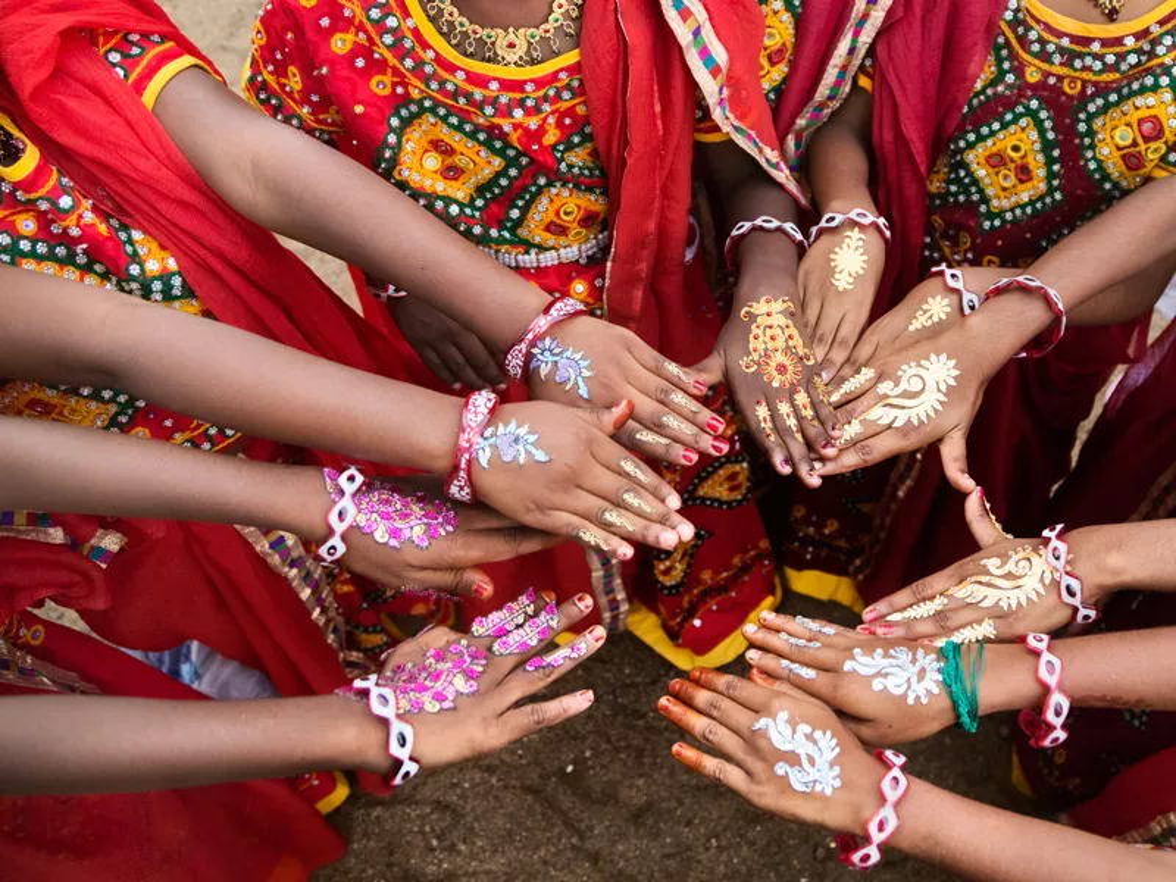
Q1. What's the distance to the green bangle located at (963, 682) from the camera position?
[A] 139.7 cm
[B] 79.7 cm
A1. [B]

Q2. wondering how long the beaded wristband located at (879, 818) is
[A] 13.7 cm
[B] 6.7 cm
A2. [B]

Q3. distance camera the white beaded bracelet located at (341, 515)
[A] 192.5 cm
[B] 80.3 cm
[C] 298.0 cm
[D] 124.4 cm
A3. [B]

